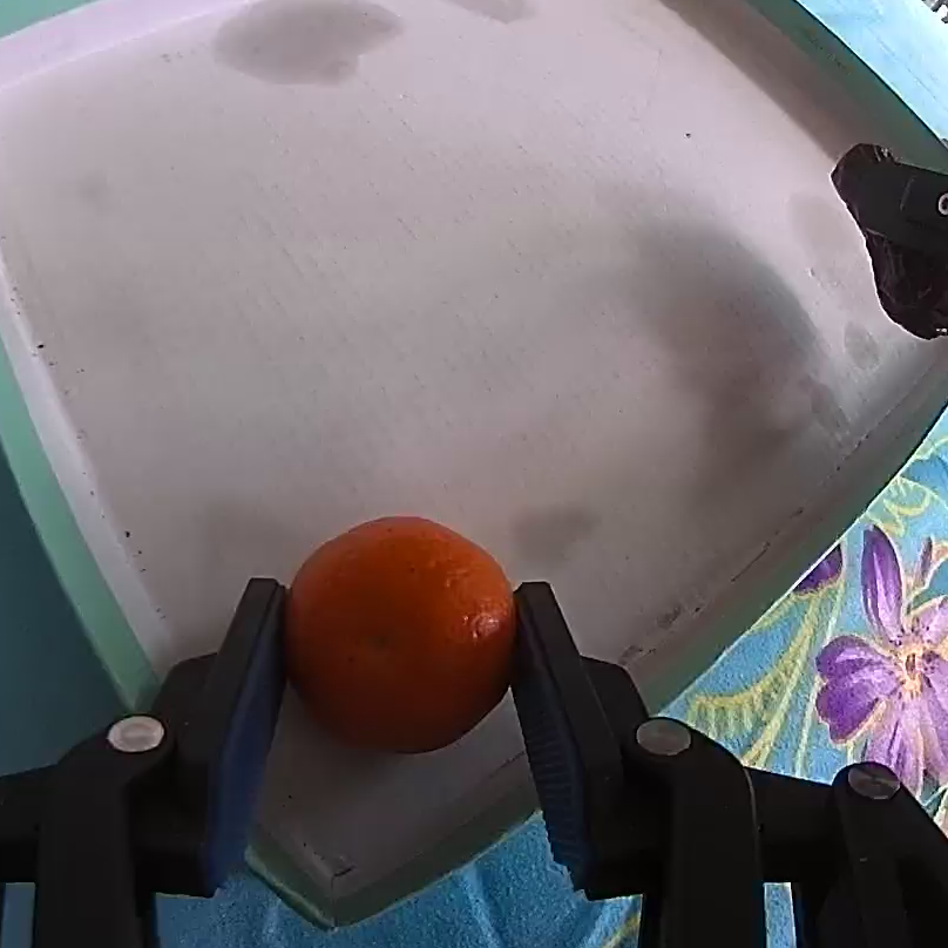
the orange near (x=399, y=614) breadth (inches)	1.4
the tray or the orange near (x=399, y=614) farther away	tray
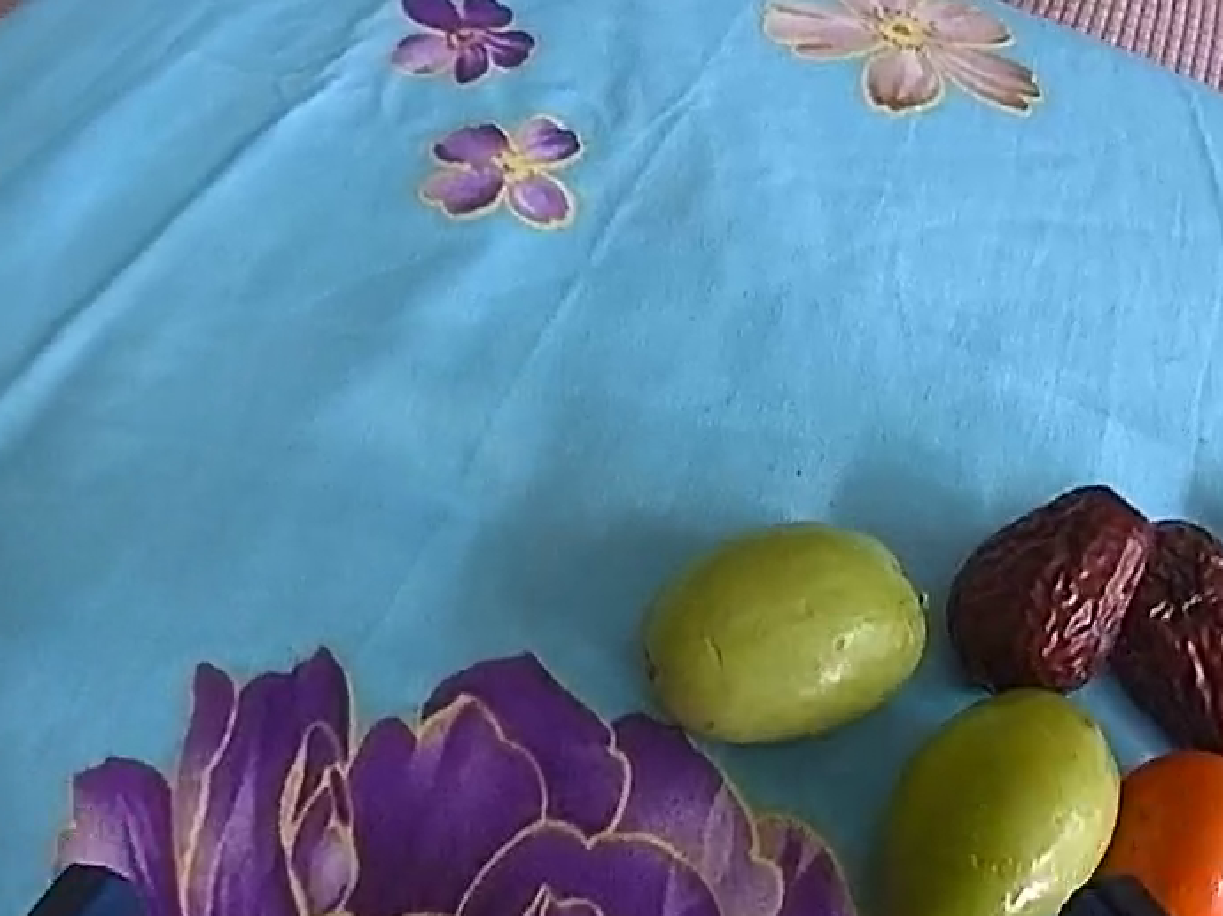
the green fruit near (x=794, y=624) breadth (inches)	1.9
